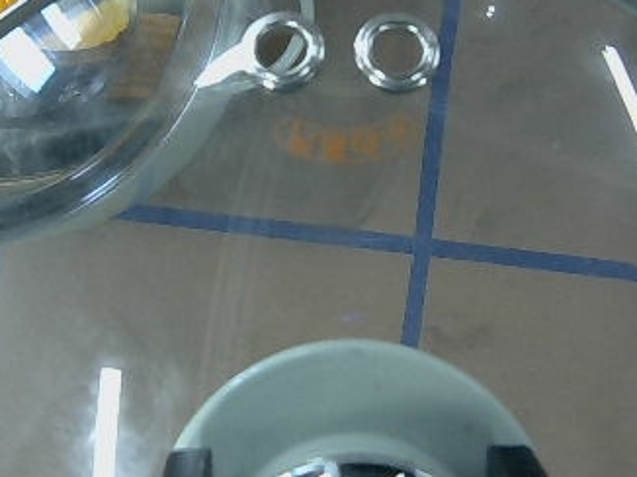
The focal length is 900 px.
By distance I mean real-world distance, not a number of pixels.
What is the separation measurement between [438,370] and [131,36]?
0.336ft

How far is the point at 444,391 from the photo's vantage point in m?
0.153

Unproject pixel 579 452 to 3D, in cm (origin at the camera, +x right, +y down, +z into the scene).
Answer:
(13.6, 11.1, 49.0)

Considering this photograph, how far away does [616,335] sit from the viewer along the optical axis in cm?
50.1

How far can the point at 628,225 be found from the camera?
478mm

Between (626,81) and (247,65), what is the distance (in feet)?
0.286

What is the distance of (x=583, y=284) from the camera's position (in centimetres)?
50.0

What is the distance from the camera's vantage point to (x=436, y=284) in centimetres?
49.9

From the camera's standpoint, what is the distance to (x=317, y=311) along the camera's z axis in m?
0.471

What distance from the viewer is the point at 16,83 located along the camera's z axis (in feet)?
0.639

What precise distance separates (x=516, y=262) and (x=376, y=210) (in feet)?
0.268

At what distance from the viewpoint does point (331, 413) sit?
14.9 cm

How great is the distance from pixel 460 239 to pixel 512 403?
0.308ft

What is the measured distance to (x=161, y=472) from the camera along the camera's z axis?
0.894 feet

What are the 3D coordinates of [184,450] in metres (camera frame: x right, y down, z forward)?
(-0.022, 0.035, 0.152)

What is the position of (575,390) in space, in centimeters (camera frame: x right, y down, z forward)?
(13.9, 8.1, 50.4)
